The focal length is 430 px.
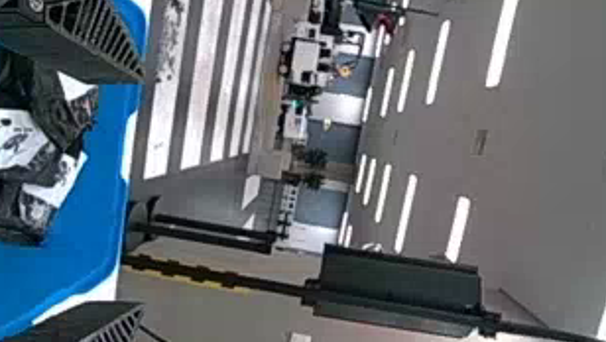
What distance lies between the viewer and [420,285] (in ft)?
6.090

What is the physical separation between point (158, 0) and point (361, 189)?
7.880m

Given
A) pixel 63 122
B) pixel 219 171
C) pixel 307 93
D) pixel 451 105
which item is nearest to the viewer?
pixel 63 122

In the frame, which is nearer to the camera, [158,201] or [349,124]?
[158,201]

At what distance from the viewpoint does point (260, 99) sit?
7.114 meters

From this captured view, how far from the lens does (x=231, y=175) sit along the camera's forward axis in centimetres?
570.6

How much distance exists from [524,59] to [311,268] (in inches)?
107.34

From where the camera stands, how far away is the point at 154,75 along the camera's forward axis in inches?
102.99

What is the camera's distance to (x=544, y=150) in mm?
3235

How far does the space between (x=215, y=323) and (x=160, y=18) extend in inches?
74.45

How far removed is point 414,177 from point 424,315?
5165mm

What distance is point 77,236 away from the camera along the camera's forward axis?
1.644ft

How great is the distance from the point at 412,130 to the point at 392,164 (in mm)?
1083

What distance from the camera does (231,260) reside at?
2.865 metres

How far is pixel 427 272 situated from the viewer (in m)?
1.886

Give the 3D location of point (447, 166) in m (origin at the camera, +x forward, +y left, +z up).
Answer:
(5.368, -1.808, 0.057)

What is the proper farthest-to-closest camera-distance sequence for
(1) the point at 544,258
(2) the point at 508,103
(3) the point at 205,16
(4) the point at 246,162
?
(4) the point at 246,162 > (2) the point at 508,103 > (3) the point at 205,16 > (1) the point at 544,258

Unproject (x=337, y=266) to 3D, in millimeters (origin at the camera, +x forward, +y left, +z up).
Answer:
(1873, -152, -425)

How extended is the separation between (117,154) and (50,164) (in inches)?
3.91

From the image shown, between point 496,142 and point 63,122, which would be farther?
point 496,142

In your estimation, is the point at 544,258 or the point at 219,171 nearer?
the point at 544,258

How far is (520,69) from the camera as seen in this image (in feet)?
12.972

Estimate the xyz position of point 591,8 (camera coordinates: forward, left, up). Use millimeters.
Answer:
(3023, -1998, 1125)
